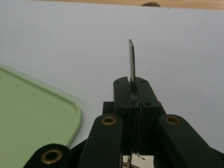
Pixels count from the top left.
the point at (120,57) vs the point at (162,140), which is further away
point at (120,57)
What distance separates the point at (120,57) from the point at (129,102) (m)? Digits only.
0.213
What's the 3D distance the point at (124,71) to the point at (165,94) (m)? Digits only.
0.073
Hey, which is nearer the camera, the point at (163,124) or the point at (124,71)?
point at (163,124)
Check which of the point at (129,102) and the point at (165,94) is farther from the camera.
point at (165,94)
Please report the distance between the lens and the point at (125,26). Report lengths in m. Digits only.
0.326
